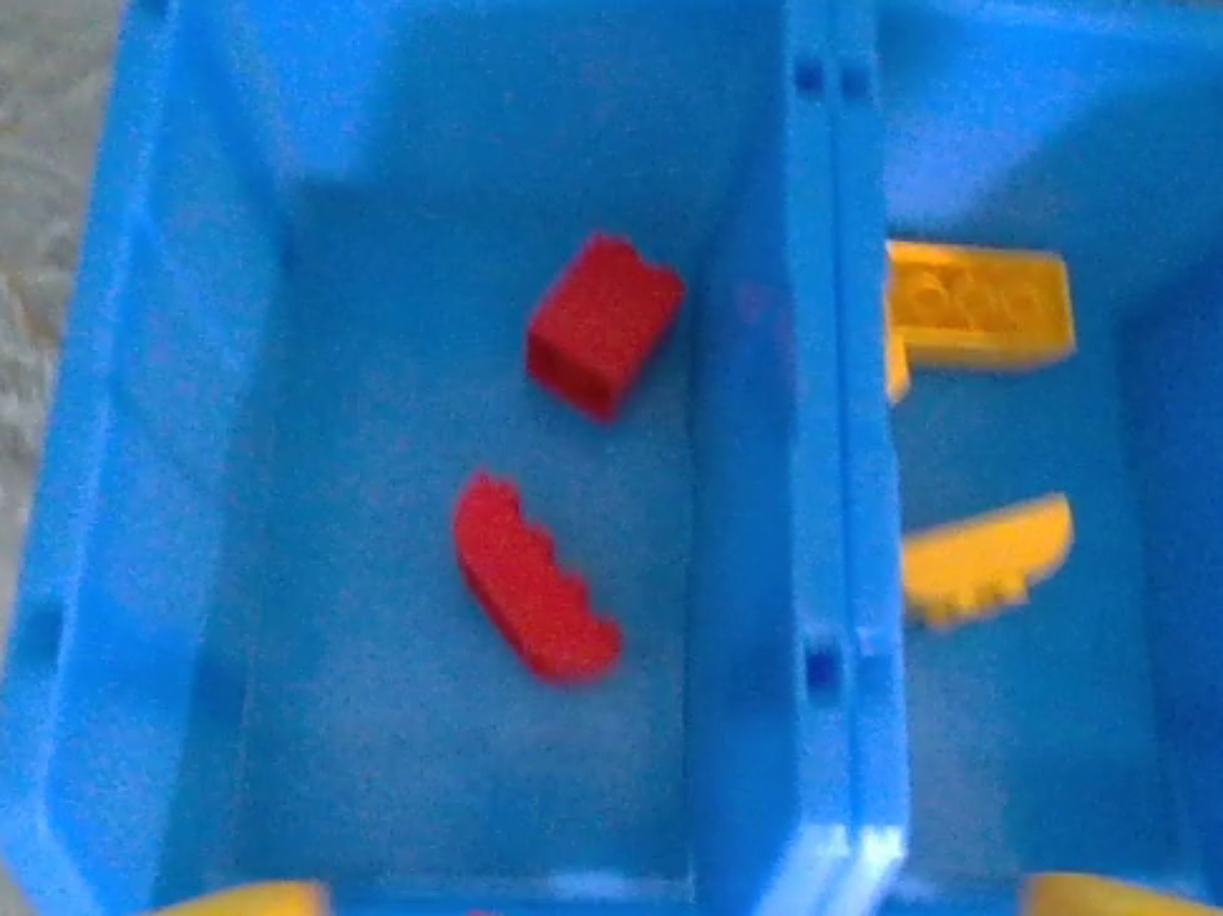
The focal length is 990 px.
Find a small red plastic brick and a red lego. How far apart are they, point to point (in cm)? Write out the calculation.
Small red plastic brick: pixel (610, 305), depth ~ 28.9 cm
Red lego: pixel (532, 600), depth ~ 26.5 cm
Offset across the image ~ 8.8 cm
Depth offset = 28.9 - 26.5 = 2.4 cm
Straight-line distance = sqrt(offset across the image**2 + depth offset**2) = sqrt(8.8**2 + 2.4**2) = 9.1 cm
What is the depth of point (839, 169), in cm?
21.7
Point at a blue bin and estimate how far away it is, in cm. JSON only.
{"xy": [358, 159], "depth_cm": 28.0}
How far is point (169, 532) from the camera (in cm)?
21.8
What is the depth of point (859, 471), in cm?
20.0
